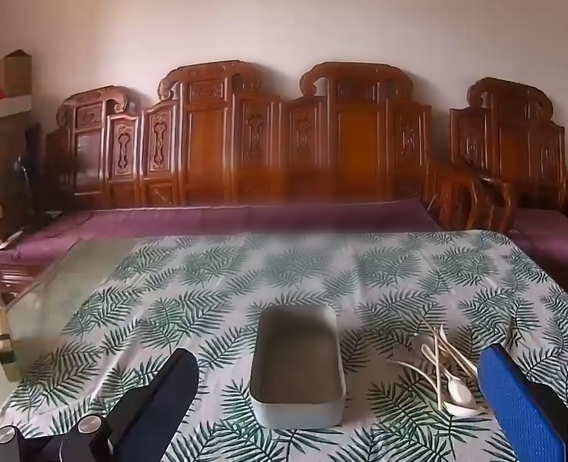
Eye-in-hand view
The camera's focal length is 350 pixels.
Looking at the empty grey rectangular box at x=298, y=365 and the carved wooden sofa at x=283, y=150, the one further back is the carved wooden sofa.
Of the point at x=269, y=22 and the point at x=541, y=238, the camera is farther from the point at x=269, y=22.
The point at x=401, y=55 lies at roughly 1.43 m from the camera.
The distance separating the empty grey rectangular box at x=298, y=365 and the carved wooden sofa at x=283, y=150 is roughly 1.20 m.
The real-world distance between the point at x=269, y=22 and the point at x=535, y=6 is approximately 1.41 m.
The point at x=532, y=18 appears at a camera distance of 1.23 m.
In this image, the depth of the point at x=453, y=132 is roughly 1.46 m.
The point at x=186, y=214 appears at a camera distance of 1.49 m.
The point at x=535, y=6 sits 1.20 m from the camera.
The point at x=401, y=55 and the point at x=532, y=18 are 0.82 m apart.
